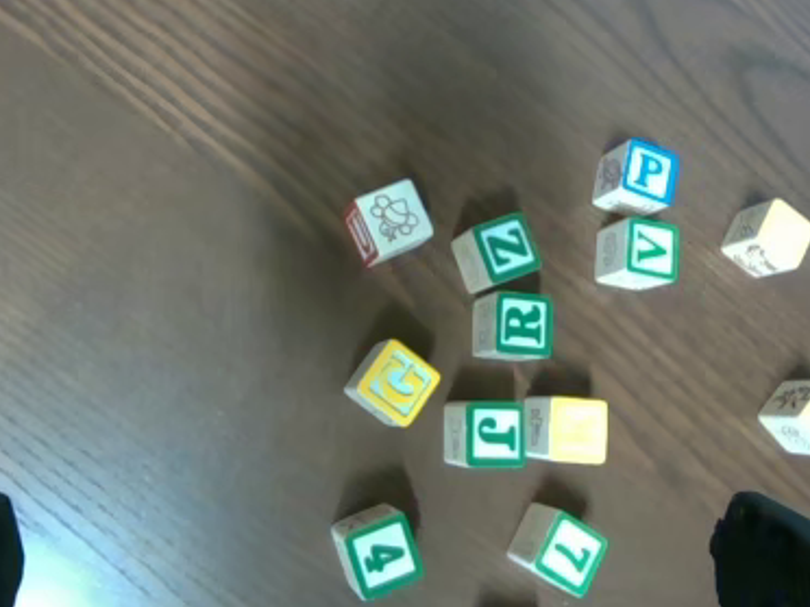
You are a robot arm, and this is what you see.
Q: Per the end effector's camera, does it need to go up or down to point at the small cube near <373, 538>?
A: down
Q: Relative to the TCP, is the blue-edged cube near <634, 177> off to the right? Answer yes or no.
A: yes
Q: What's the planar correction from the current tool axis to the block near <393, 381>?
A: right: 0.6 in, down: 4.3 in
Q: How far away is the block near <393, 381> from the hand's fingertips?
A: 9.0 in
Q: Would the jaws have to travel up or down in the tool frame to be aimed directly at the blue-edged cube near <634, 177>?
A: down
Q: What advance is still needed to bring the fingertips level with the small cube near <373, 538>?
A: 6.3 in
